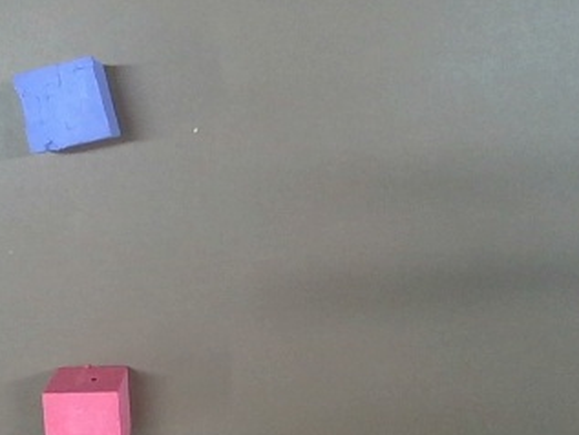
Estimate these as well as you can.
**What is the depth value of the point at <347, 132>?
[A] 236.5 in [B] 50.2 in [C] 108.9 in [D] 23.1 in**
D

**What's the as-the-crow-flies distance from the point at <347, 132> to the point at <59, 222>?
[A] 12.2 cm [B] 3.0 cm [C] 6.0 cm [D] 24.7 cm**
D

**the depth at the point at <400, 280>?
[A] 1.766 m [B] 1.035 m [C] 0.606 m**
C

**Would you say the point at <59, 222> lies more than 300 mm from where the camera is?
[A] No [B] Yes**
B

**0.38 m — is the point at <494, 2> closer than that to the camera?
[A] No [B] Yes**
A

